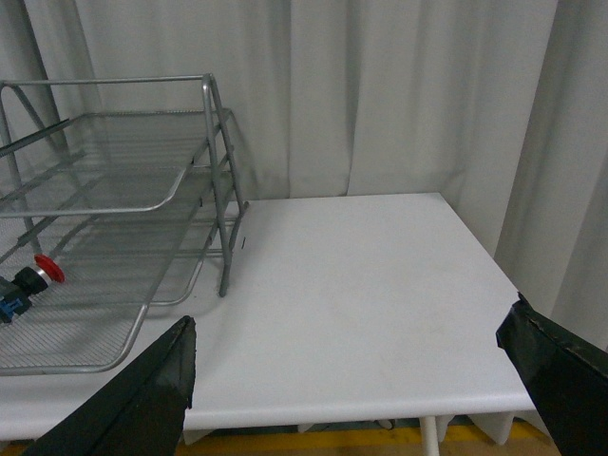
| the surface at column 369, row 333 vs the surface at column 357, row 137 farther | The surface at column 357, row 137. |
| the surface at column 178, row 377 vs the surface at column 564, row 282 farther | The surface at column 564, row 282. |
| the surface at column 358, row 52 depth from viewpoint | 62 cm. |
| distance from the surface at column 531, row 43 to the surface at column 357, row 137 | 30 cm. |
